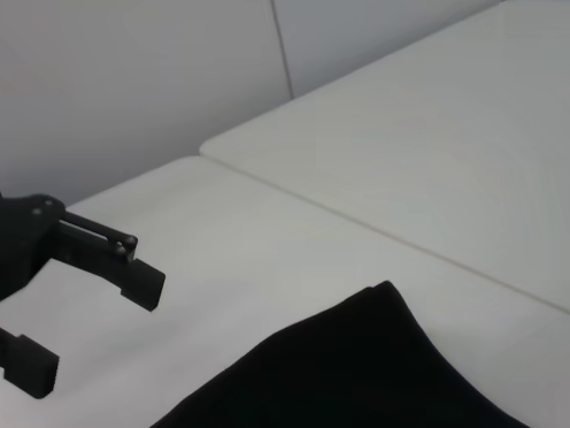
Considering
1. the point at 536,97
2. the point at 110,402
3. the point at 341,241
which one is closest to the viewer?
the point at 110,402

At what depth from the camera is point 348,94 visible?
0.88 m

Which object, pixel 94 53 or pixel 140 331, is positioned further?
pixel 94 53

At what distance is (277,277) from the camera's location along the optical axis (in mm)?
545

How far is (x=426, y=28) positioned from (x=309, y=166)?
0.43m

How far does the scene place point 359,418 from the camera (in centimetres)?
38.3

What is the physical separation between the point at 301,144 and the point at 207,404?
1.333ft

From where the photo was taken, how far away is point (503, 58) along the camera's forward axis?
87.8 centimetres

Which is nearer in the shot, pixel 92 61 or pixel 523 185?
pixel 523 185

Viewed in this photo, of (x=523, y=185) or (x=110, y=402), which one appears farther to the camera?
(x=523, y=185)

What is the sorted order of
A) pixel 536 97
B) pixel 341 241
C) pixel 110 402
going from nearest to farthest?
pixel 110 402 → pixel 341 241 → pixel 536 97

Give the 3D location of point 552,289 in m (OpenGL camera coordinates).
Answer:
(0.177, -0.050, -0.464)

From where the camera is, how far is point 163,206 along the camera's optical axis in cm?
70.5

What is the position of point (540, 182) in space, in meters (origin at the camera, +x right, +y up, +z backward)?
(0.216, 0.027, -0.592)

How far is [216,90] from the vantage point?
34.79 inches

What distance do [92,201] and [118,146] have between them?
0.11 metres

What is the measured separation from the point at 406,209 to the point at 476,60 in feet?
1.24

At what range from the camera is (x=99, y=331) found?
52.8 centimetres

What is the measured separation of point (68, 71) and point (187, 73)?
0.472 ft

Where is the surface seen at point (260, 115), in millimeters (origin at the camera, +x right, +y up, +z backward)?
(-33, 131, -932)

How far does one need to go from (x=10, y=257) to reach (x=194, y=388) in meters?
0.17

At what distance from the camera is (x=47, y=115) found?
0.78 m

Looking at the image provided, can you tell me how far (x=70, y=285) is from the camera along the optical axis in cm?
60.0
